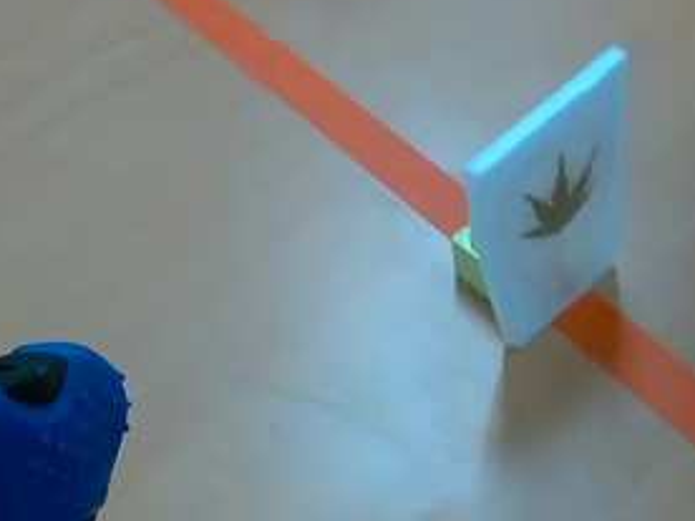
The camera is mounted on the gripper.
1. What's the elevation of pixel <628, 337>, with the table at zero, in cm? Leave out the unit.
0.0
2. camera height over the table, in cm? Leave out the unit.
28.1
